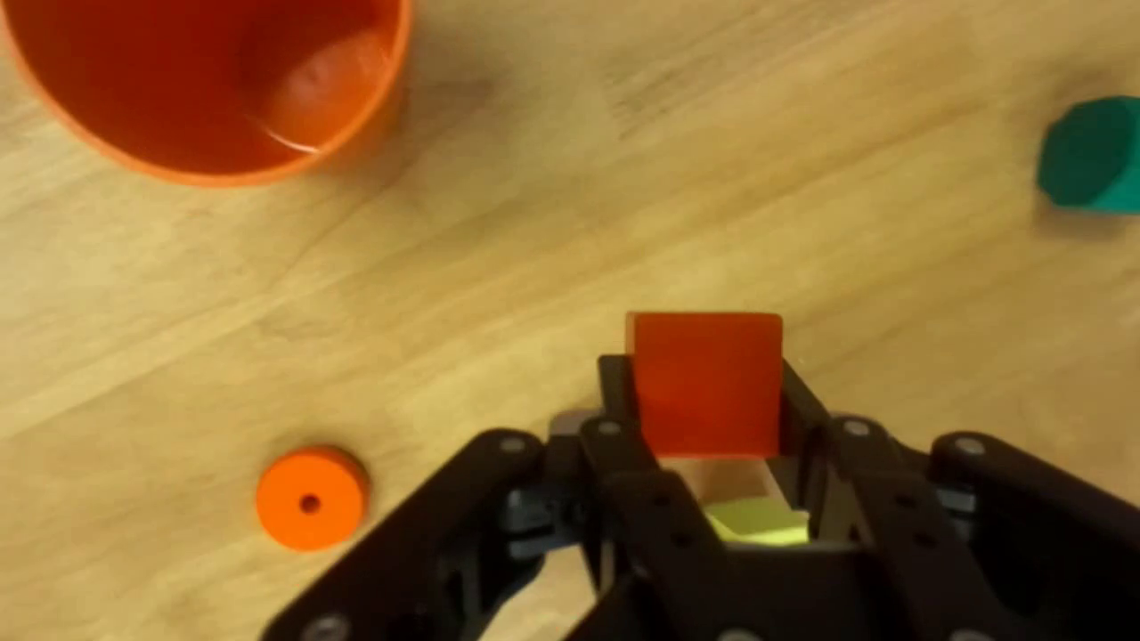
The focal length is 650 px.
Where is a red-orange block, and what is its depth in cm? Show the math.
Location: (706, 354)
Opposite edges: (635, 385), (780, 385)
Size in pixels = 780 - 635 = 145 px
True size ≈ 3.3 cm
Distance = focal length * true size / size in pixels = 650 * 3.3 / 145 = 14.8 cm
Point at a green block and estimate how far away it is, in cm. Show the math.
Location: (1090, 152)
Opposite edges: (1088, 101), (1088, 209)
Size in pixels = 209 - 101 = 108 px
True size ≈ 3.8 cm
Distance = focal length * true size / size in pixels = 650 * 3.8 / 108 = 22.9 cm
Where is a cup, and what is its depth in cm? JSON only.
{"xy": [227, 92], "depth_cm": 19.9}
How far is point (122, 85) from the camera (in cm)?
14.9
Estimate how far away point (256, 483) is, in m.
0.228
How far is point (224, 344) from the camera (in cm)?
21.9
